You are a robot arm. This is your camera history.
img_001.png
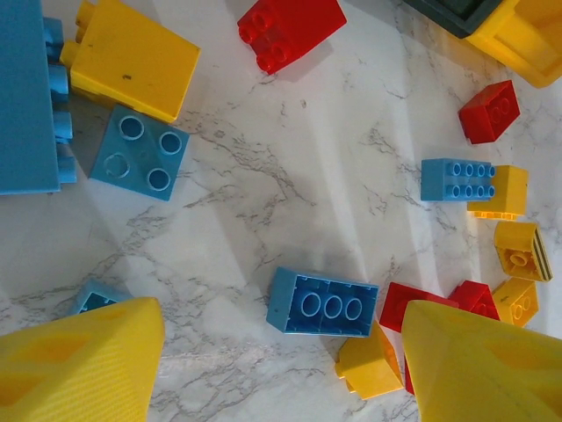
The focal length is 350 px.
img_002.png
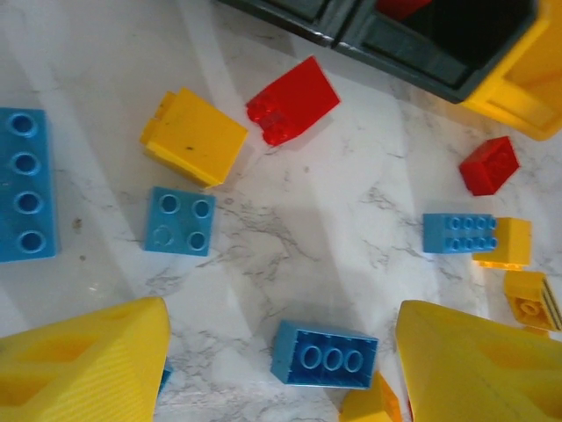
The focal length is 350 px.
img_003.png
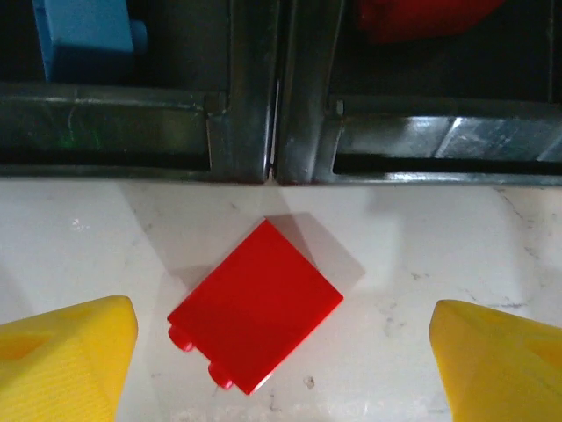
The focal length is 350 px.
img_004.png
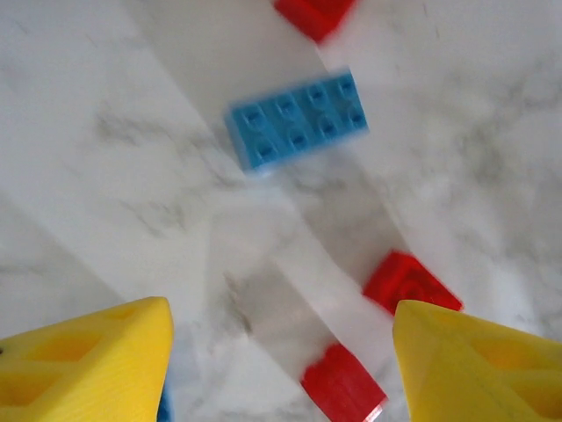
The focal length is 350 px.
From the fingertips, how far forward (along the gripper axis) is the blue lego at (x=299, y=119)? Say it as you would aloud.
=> Nine centimetres
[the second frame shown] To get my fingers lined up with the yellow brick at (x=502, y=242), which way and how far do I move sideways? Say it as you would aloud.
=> Right eighteen centimetres
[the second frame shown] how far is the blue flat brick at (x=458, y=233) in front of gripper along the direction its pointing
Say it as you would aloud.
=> Fifteen centimetres
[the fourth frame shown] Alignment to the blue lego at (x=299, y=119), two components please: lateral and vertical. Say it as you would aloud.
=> Right one centimetre; up three centimetres
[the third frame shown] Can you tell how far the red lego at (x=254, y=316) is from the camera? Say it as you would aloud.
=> Nine centimetres
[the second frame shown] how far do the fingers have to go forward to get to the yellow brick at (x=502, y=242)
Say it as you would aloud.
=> Sixteen centimetres
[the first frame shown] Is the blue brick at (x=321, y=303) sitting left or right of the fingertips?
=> Right
